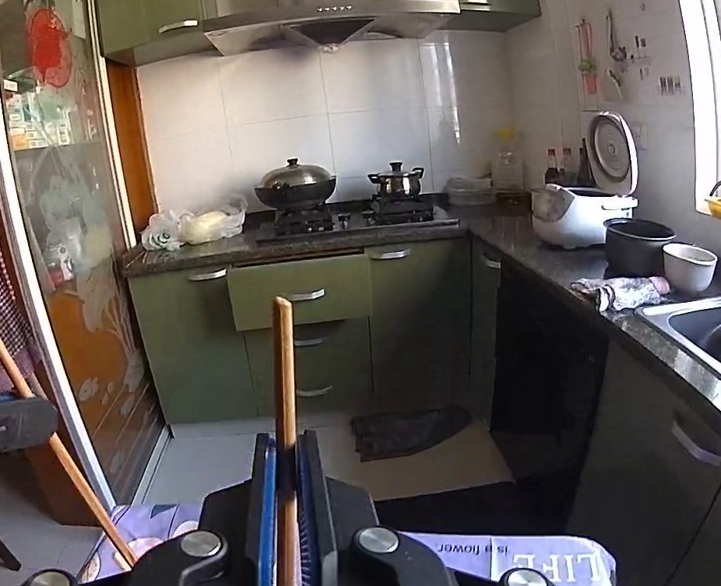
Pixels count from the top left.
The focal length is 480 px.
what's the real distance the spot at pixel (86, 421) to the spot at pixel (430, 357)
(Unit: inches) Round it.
49
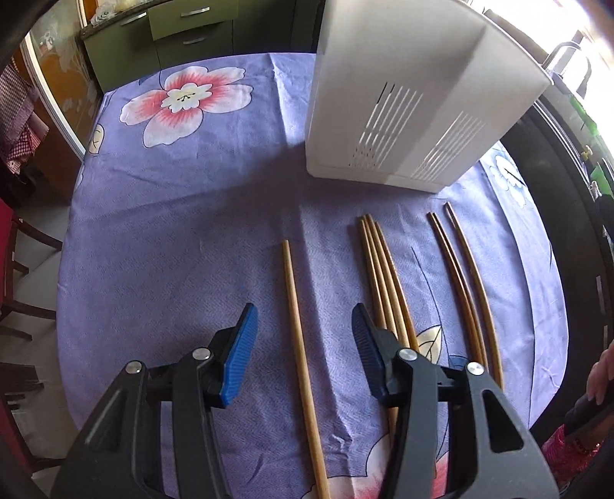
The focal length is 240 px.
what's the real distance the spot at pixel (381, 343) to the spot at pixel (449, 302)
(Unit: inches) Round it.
4
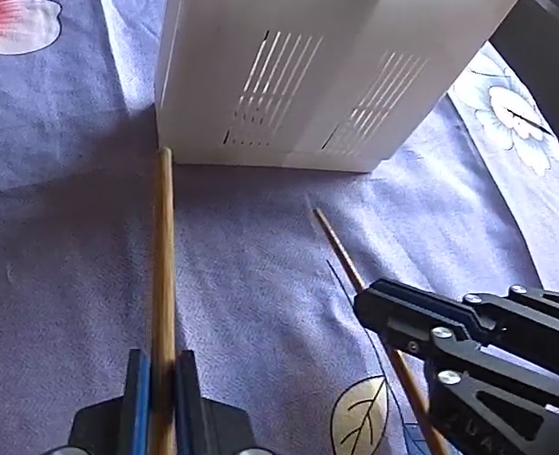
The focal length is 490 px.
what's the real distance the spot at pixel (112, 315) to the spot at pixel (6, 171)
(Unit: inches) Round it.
4
